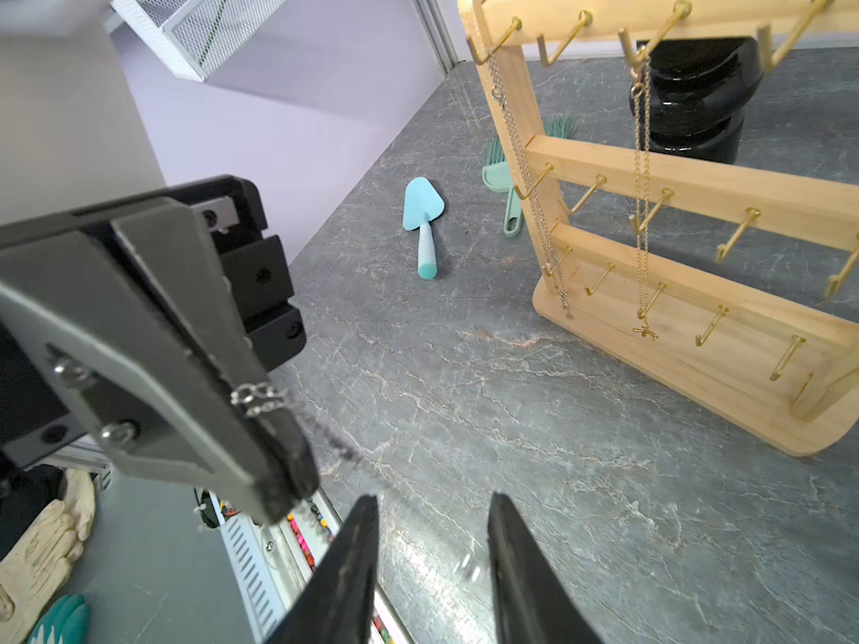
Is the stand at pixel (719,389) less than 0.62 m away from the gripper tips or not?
yes
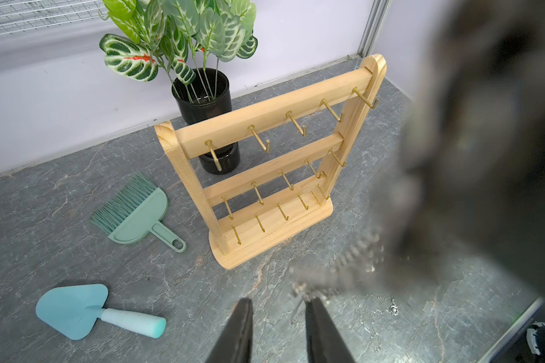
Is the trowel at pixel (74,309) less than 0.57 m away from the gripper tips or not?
yes
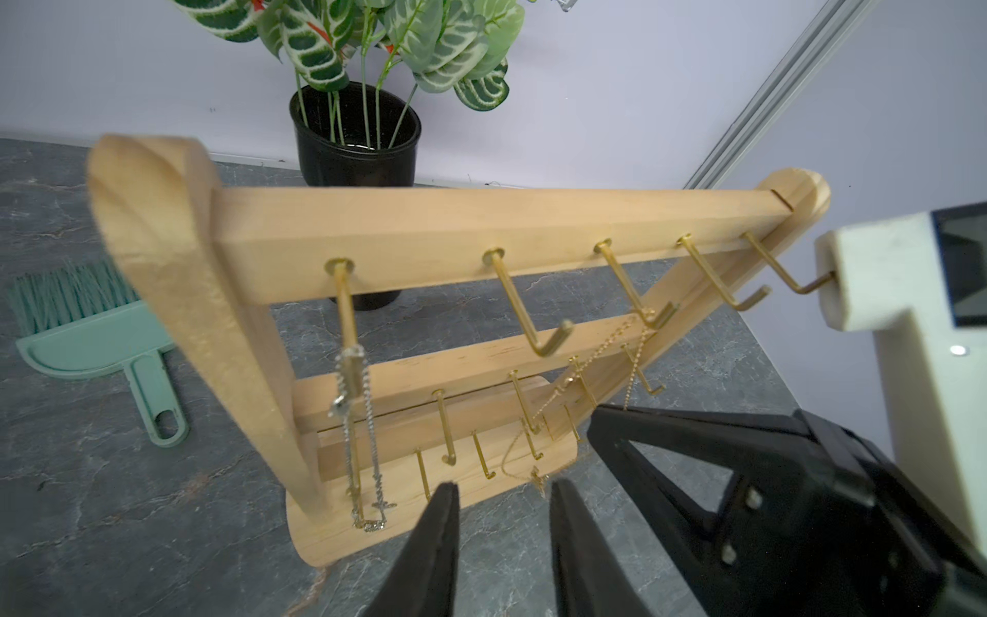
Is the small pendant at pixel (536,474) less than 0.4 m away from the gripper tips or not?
yes
